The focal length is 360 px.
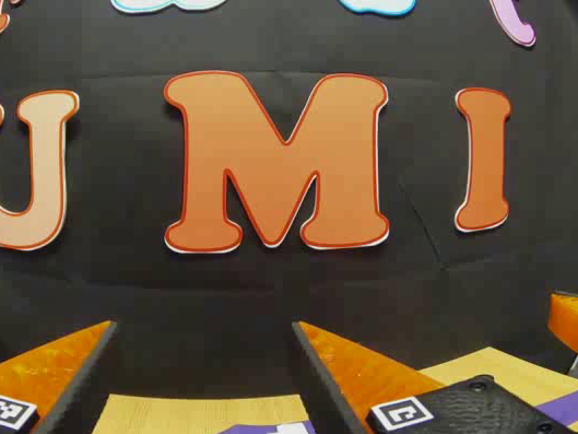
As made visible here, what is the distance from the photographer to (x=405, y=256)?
20.14 inches

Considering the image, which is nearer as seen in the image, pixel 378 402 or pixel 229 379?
pixel 378 402

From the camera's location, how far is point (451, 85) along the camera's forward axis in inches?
19.30

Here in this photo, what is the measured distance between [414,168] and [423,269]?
0.176 m

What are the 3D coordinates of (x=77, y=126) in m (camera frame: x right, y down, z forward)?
(-0.287, -0.139, 0.398)

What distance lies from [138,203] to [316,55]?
0.343m

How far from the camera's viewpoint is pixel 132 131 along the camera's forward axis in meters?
0.421

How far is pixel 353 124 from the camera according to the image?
45.6 cm

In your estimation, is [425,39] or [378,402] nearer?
[378,402]

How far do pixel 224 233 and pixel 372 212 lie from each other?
0.204 meters

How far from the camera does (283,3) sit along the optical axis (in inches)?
16.74

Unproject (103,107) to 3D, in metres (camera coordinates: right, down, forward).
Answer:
(-0.249, -0.169, 0.405)

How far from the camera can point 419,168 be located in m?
0.490

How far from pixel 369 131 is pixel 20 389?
477mm

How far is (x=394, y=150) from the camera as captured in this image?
47.7cm

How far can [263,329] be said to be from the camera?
0.507 m

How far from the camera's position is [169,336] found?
1.586 feet

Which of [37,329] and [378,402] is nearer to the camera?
[378,402]

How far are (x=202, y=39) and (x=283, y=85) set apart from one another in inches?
5.40

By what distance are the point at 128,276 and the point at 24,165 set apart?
0.242 m

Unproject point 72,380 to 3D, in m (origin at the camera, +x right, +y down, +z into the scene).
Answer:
(-0.061, 0.061, 0.082)
